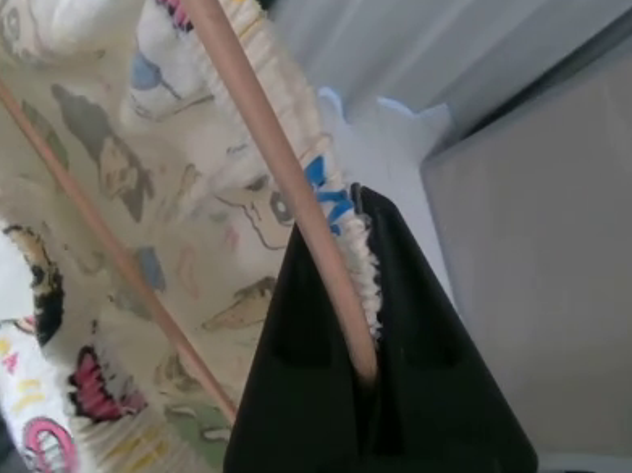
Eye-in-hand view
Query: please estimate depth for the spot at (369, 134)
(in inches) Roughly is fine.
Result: 60 inches
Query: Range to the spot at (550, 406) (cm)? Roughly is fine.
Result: 121 centimetres
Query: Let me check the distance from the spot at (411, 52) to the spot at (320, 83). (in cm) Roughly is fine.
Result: 25 centimetres
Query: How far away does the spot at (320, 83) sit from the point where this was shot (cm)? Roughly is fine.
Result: 141 centimetres
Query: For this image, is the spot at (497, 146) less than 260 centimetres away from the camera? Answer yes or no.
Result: yes
